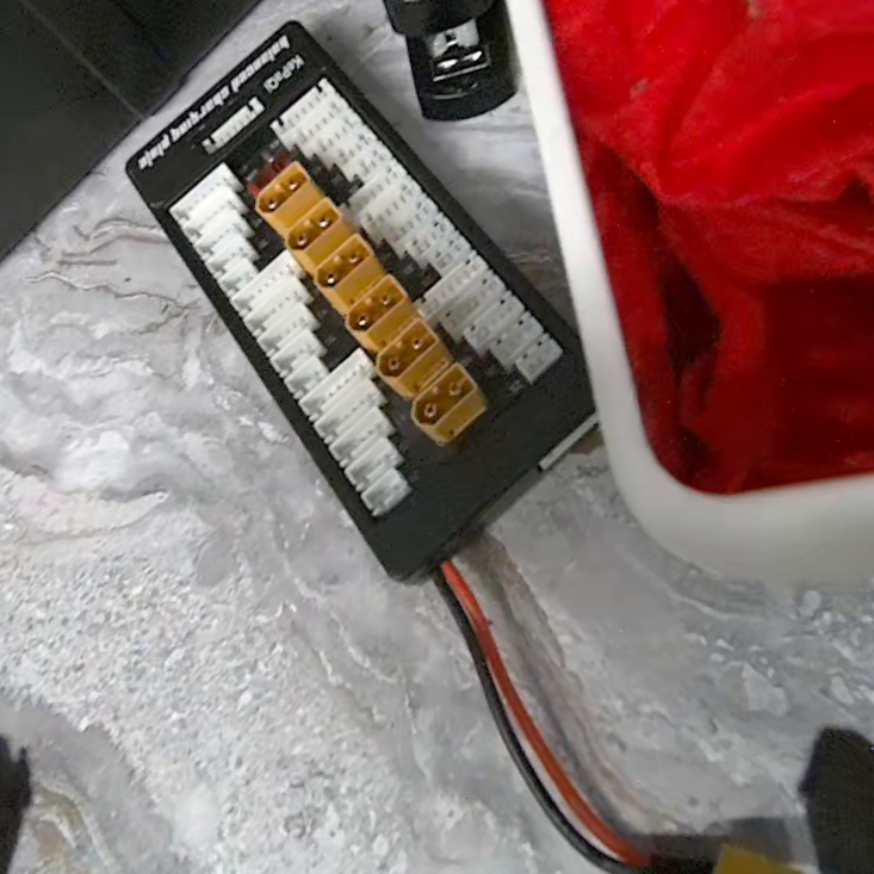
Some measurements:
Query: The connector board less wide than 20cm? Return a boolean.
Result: true
